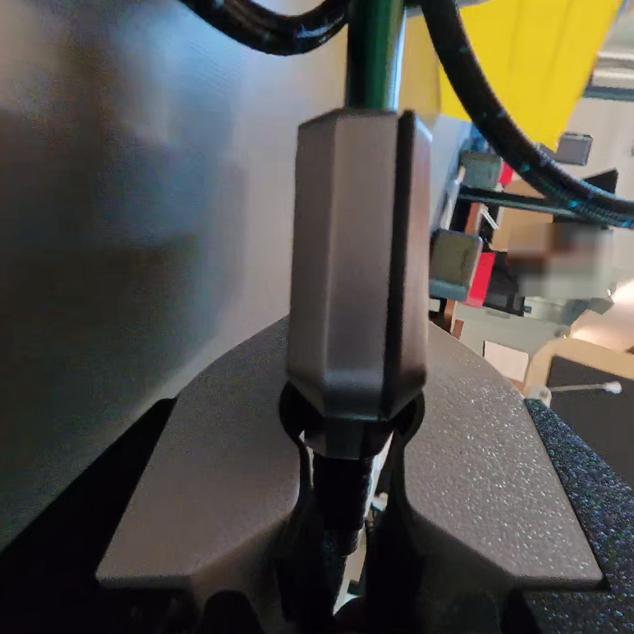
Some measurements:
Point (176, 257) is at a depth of 12 cm.
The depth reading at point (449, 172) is 59 cm.
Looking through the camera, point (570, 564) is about 6 cm away.
